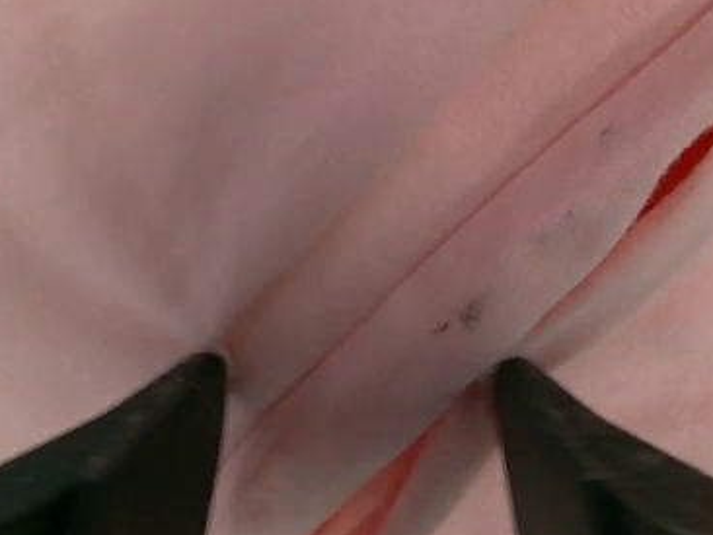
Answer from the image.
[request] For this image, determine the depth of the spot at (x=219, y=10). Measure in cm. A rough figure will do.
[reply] Roughly 12 centimetres from the viewpoint.
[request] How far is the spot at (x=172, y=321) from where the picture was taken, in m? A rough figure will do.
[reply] It's about 0.14 metres away.
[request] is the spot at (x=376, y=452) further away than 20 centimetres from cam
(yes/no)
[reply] No.
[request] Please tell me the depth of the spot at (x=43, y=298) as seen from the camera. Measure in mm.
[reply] About 144 millimetres from the camera.
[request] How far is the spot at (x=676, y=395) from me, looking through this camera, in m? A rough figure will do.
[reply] It's roughly 0.14 metres from the lens.
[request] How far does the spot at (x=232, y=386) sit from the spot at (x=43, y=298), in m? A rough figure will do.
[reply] About 0.04 metres.
